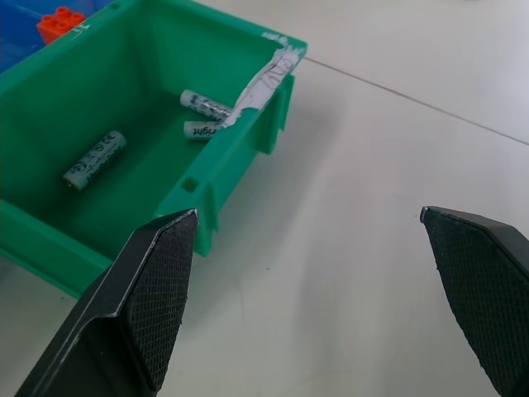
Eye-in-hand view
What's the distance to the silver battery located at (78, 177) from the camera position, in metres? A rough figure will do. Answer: 0.21 metres
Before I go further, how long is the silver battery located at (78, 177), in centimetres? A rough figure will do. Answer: 5 centimetres
